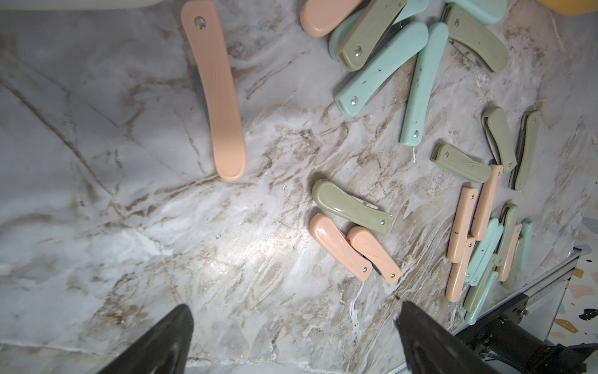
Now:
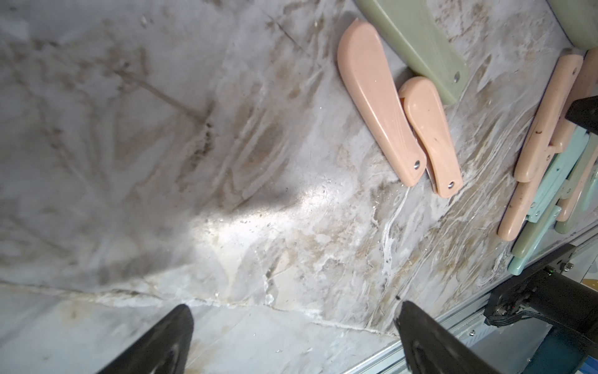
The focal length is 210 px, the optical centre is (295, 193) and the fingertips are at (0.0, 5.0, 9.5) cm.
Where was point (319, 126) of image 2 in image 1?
[301, 258]
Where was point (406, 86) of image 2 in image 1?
[351, 233]
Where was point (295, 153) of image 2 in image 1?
[288, 274]
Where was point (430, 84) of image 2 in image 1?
[366, 231]
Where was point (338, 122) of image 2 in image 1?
[313, 254]
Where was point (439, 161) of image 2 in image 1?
[381, 265]
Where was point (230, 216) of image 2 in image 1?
[252, 311]
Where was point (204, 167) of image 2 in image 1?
[239, 289]
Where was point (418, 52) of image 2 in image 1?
[355, 218]
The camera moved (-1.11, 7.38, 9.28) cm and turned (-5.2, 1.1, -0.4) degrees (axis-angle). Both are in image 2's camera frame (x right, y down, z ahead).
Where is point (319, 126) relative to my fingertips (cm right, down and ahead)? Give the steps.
Match in image 1: (301, 258)
Lens distortion: small, but non-square pixels can throw off triangulation
Depth by eye ~ 11.4 cm
Right of the camera ~ 1.3 cm
Down from the camera ~ -3.4 cm
From the fingertips = (right, down, depth) - fingertips = (1.3, -3.4, 11.4) - (0.0, 5.0, 9.5) = (1.3, -8.4, 1.9) cm
Is that point where the fingertips would close? no
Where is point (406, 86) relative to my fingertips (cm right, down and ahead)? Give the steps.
Match in image 1: (351, 233)
Lens distortion: small, but non-square pixels can throw off triangulation
Depth by eye ~ 11.8 cm
Right of the camera ~ 6.3 cm
Down from the camera ~ -5.7 cm
From the fingertips = (right, down, depth) - fingertips = (6.3, -5.7, 11.8) - (0.0, 5.0, 9.5) = (6.3, -10.7, 2.3) cm
Is that point where the fingertips would close? no
